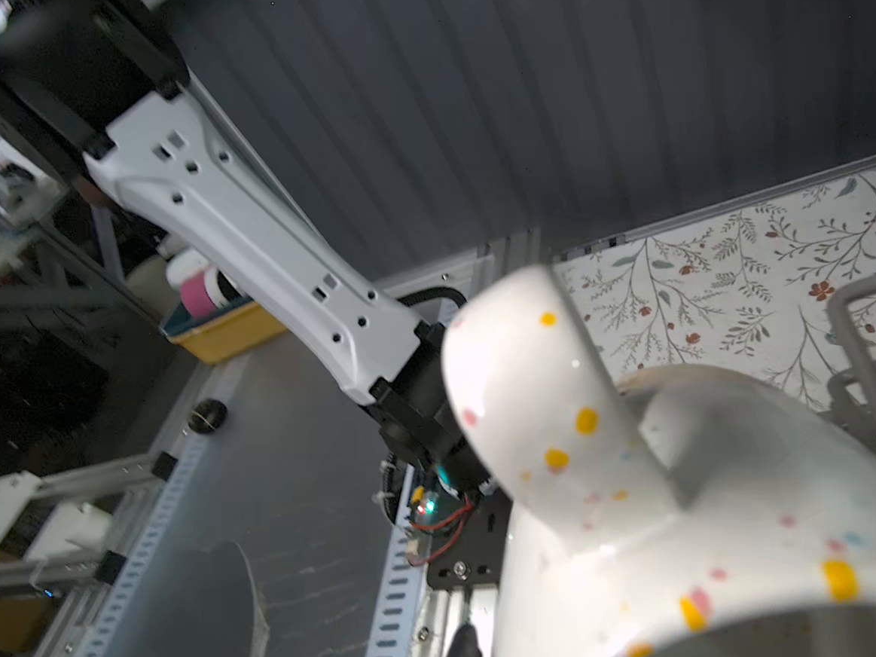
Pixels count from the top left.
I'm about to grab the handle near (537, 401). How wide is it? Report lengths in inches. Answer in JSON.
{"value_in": 0.7}
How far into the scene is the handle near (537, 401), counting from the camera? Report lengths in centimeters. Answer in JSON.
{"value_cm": 5.8}
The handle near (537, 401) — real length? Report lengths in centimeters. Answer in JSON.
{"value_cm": 3.5}
